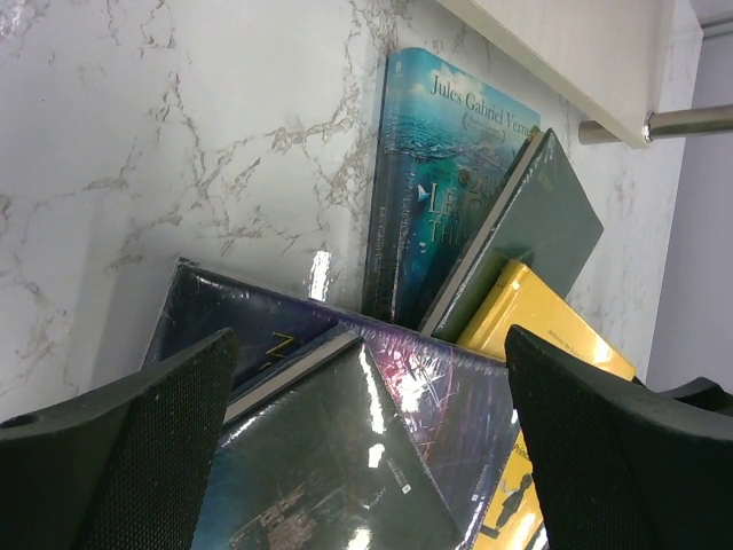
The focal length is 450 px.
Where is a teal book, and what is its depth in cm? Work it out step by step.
Location: (454, 132)
Opposite edges: (365, 265), (471, 77)
Span in the image = sqrt((471 - 365)^2 + (265 - 77)^2) = 216 px
Physical span ≈ 14.6 cm
Distance = focal length * physical span / span in the image = 450 * 14.6 / 216 = 30.4 cm
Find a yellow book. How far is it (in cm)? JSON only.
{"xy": [520, 300], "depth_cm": 28.4}
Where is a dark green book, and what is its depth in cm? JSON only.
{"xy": [543, 224], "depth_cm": 30.5}
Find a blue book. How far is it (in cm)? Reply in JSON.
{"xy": [449, 390], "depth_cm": 25.6}
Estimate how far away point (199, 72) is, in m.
0.208
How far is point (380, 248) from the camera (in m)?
0.282
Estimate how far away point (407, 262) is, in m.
0.283
